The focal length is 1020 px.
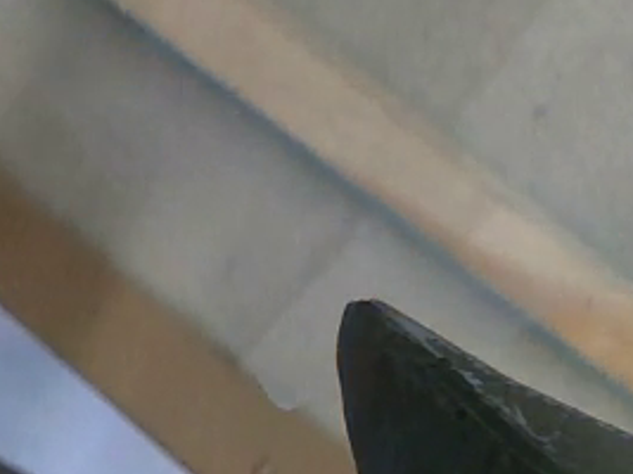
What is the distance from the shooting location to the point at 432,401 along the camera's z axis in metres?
0.12

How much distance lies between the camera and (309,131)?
20.7 cm

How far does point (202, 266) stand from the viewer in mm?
208

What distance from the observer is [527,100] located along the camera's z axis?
0.22 metres

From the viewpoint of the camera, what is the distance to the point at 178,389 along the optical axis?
0.21m

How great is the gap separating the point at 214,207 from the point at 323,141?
26 millimetres

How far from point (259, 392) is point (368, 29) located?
7.7 centimetres

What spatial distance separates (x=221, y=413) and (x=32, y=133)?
7.0cm

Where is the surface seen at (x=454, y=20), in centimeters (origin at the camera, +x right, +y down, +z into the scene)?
(2.7, -4.4, 21.2)

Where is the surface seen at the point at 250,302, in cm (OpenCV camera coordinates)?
(-1.4, 1.3, 21.3)

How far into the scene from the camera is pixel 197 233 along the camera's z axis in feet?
0.68

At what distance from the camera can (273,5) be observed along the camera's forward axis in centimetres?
20.0

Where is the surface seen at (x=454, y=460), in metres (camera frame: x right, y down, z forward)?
(0.013, 0.023, 0.112)

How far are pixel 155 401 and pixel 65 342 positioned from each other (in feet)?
0.07

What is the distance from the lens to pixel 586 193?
0.756 feet

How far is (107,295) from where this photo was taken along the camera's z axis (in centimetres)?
20.2

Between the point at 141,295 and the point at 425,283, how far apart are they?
0.06 metres

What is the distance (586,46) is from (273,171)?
0.230 feet
